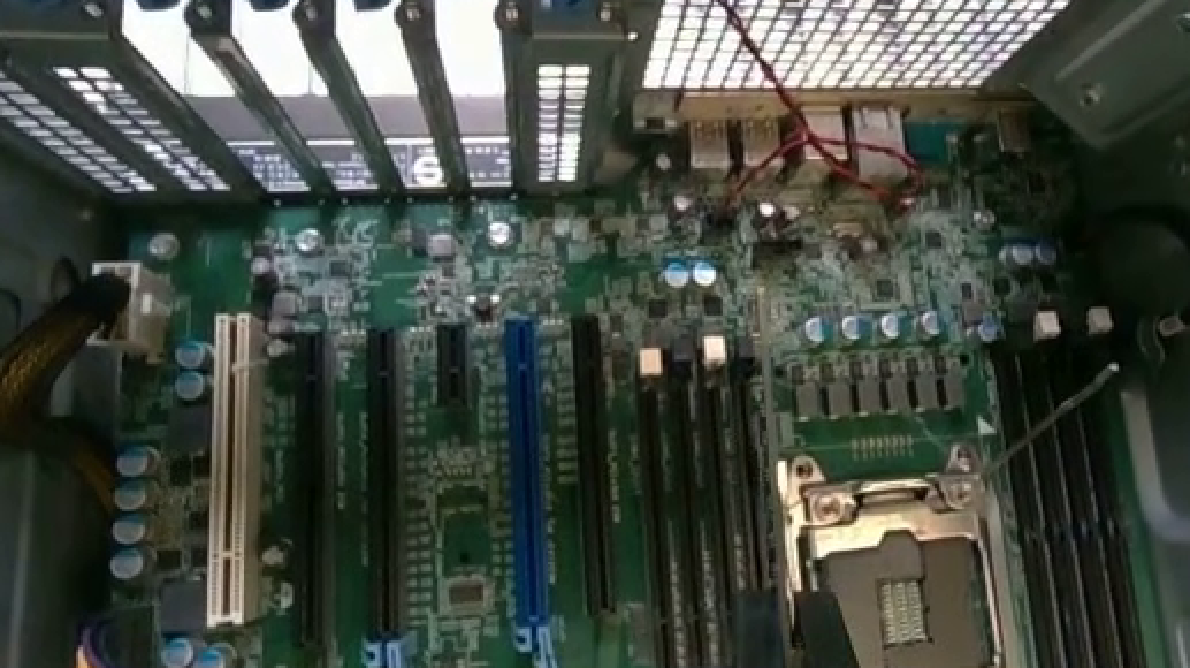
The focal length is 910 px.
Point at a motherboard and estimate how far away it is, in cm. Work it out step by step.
Position in the image: (461, 461)
Edge pixels: (116, 528), (1001, 428)
Apparent size = sqrt((1001 - 116)^2 + (528 - 428)^2) = 891 px
Physical size: about 27.1 cm
Depth = focal length * physical size / apparent size = 910 * 27.1 / 891 = 27.7 cm
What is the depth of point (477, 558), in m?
0.271
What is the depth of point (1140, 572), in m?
0.306
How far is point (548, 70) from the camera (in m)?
0.211
